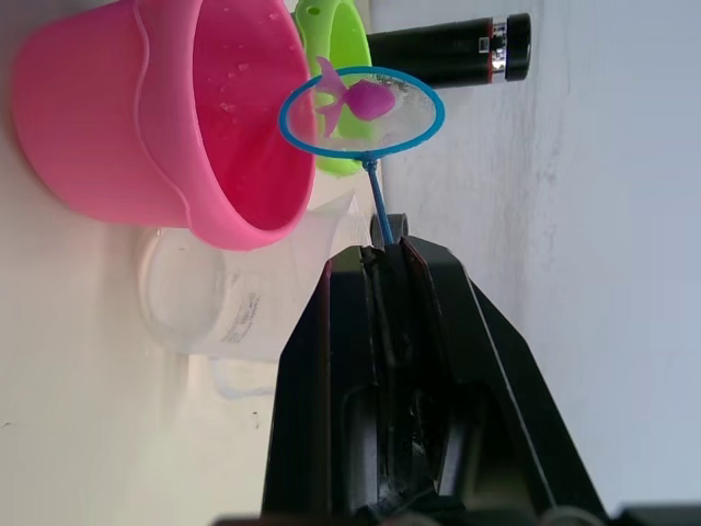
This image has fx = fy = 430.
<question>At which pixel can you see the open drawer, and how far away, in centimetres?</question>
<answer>I'd need a view that shows the open drawer, and this one doesn't.</answer>
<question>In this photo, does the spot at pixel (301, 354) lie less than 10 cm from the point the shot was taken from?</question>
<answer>Yes.</answer>
